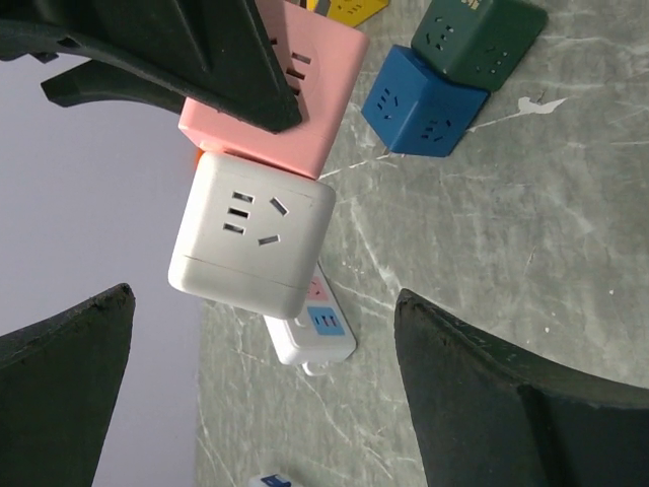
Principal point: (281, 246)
In millimetres, what are the coordinates of the socket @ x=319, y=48 in a camera-aligned frame (x right, y down, z forward) whose origin is the gripper's fingertip point? Answer: (21, -93, 17)
